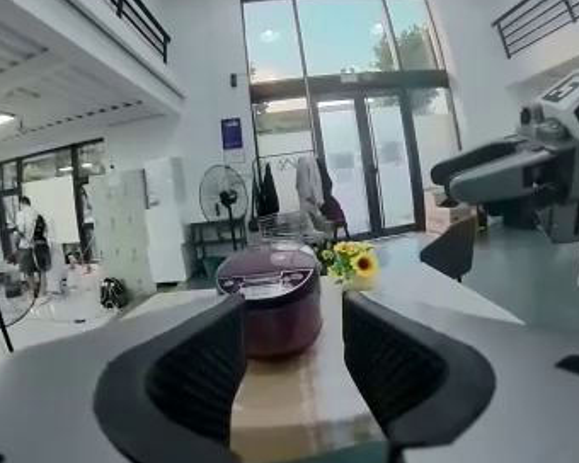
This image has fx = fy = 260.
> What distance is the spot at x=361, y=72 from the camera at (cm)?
About 347 centimeters.
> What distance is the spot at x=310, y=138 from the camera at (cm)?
About 372 centimeters.
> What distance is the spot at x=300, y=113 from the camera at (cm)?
About 364 centimeters.
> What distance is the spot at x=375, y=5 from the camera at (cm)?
About 330 centimeters.
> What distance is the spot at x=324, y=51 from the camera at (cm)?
About 346 centimeters.
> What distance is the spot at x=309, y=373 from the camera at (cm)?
About 56 centimeters.
